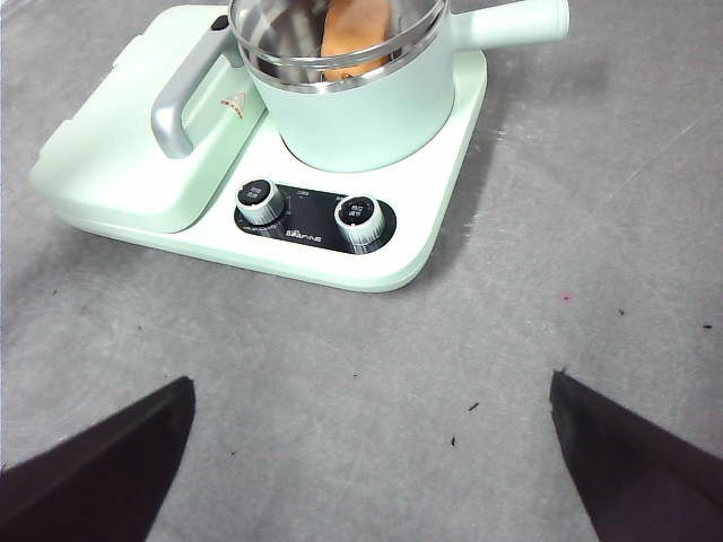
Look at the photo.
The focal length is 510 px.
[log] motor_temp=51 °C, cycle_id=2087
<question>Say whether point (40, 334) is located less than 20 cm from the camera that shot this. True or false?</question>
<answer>False</answer>
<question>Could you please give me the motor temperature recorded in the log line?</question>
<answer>51 °C</answer>
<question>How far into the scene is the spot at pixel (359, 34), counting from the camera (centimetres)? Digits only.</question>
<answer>36.6</answer>
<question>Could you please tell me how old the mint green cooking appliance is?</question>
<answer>The photo can't show its age.</answer>
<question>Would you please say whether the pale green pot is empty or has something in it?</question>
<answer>It has something orange-brown in it.</answer>
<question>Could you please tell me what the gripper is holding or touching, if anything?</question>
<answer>The gripper isn't holding or touching anything that can be seen.</answer>
